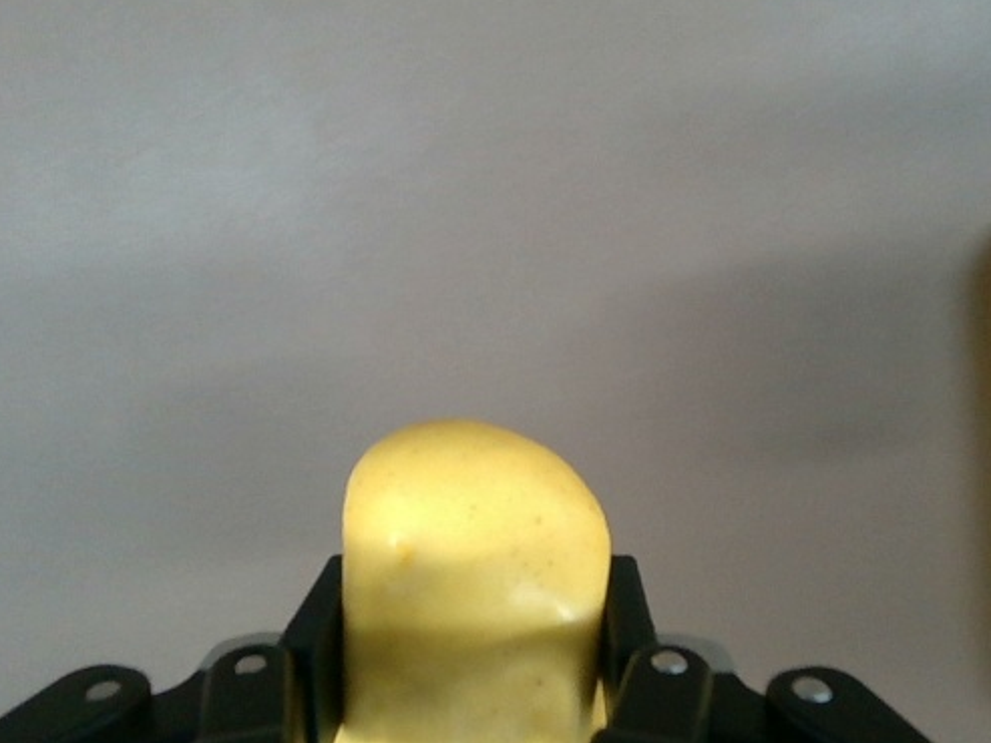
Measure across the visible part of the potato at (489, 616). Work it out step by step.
Physical size ≈ 4.4 cm
Edge pixels: (341, 612), (601, 620)
Size in the image = √((601 - 341)² + (620 - 612)²) = 260 px
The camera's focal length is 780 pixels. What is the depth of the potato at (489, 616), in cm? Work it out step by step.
Depth = focal length · physical size / size in the image = 780 · 4.4 / 260 = 13.2 cm
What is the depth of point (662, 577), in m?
0.38
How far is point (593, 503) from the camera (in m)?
0.14
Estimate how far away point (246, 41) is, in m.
0.34
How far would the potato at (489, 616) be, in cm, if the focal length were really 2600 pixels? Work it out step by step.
Depth = focal length · physical size / size in the image = 2600 · 4.4 / 260 = 44.0 cm
